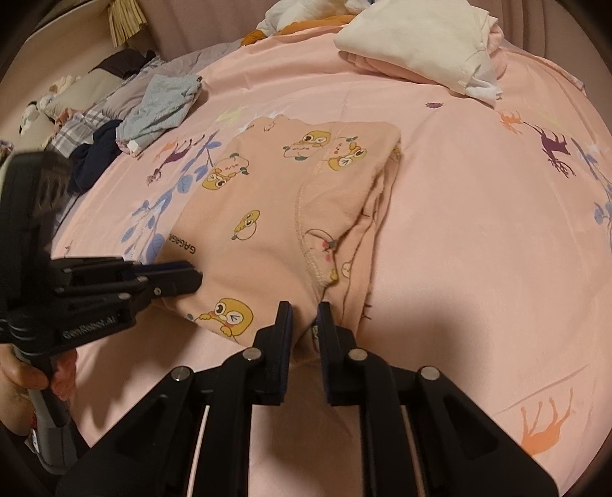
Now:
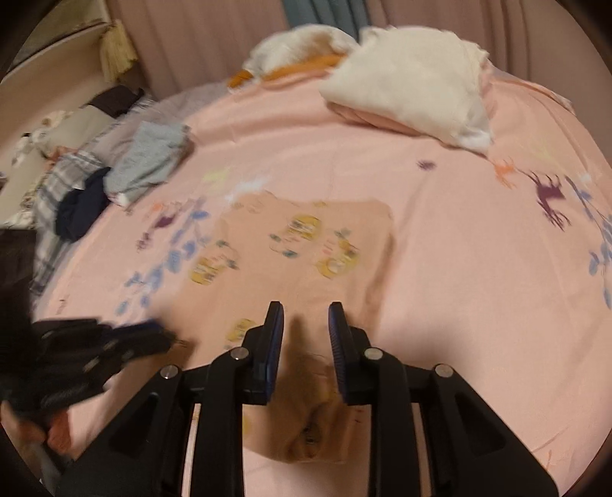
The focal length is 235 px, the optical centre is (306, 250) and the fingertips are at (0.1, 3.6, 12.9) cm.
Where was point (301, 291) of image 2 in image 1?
[309, 183]
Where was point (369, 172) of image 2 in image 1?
[379, 107]
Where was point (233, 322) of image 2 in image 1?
[240, 215]
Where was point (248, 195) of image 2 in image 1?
[262, 118]
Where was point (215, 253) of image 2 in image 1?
[227, 164]
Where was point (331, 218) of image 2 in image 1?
[342, 131]
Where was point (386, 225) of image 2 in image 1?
[394, 134]
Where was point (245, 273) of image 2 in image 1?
[255, 176]
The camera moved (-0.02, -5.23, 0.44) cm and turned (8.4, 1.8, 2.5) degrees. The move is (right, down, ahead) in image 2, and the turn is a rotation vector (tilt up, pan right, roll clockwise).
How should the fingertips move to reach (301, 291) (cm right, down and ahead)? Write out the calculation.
In image 1: (309, 183)
Lens distortion: small
Without the rotation = (309, 183) rotated by (-8.4, -1.8, -2.5) degrees = (300, 219)
Disparity in y = 219 − 291 = -72 px
Pixels from centre = 219 − 250 = -31 px
Depth = (focal length × move down − pixels from centre × move ahead) / disparity = (235 × (-5.23) − (-31) × 0.44) / (-72) = (-1229.05 − (-13.64)) / (-72) = -1215.41 / (-72) = 16.9 cm
Right of the camera = (x − centre x) × depth / focal length = (301 − 306) × 16.9 / 235 = -0.4 cm
Down from the camera = (y − centre y) × depth / focal length = (291 − 250) × 16.9 / 235 = 2.9 cm
From the fingertips = (right, down, depth) − fingertips = (-0.4, 2.9, 16.9) − (0.1, 3.6, 12.9) = (-0.5, -0.7, 4.0) cm
Between the fingers? no
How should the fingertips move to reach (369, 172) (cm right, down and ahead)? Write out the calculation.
In image 1: (379, 107)
Lens distortion: too large to triangulate
Depth by eye ≈ 27.4 cm
Right of the camera ≈ 7.8 cm
Down from the camera ≈ -9.6 cm
From the fingertips = (right, down, depth) − fingertips = (7.8, -9.6, 27.4) − (0.1, 3.6, 12.9) = (7.7, -13.2, 14.5) cm
Between the fingers? no
